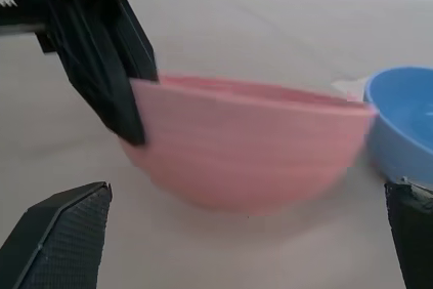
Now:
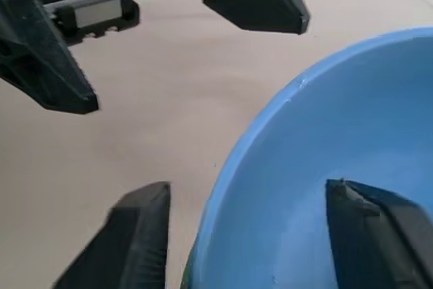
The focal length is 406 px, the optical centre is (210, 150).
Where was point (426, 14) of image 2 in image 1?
[245, 20]
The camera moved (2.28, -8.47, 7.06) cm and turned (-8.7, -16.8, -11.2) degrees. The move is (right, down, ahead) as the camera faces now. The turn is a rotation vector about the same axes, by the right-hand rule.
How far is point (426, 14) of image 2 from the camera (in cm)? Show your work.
In image 1: (245, 20)
Lens distortion: small
Corrected for the turn = (245, 20) rotated by (8.7, 16.8, 11.2) degrees = (414, -43)
Disparity in y = -43 - 14 = -57 px
Pixels from centre = -43 - 150 = -193 px
Depth = (focal length * move down - pixels from centre * move ahead) / disparity = (406 * (-8.47) - (-193) * 7.06) / (-57) = (-3438.82 - (-1362.58)) / (-57) = -2076.24 / (-57) = 36.4 cm
